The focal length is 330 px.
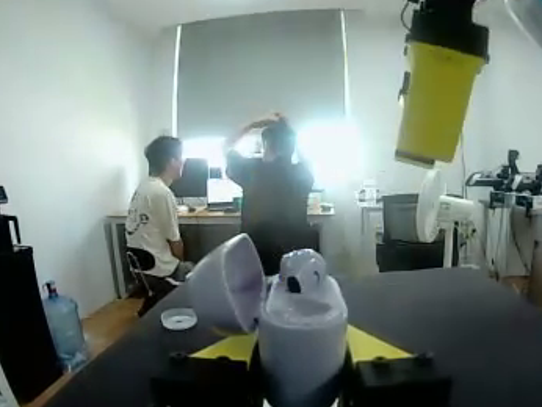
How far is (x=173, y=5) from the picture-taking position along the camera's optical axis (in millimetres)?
2447

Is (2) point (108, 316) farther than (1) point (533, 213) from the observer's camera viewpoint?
Yes

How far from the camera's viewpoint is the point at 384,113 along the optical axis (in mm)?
2643

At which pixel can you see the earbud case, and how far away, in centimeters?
(301,343), 8.3 centimeters

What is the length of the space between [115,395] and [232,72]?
288.9cm

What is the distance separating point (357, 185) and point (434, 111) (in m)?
2.548

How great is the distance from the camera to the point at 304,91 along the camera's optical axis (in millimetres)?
2728

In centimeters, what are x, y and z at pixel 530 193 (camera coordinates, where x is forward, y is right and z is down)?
(159.7, 161.2, -6.4)

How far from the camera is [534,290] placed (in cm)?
150.7

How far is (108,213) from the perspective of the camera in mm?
2405

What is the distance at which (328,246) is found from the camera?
261.7 cm

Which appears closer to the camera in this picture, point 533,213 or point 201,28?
point 533,213

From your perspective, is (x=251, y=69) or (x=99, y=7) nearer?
(x=99, y=7)

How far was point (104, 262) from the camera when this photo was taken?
231.3 centimetres

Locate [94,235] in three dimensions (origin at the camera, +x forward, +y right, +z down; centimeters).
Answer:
(222.6, -133.1, 23.8)

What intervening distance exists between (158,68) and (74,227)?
1.787 m

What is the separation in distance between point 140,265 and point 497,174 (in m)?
2.339

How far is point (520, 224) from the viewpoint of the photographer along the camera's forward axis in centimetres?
170.3
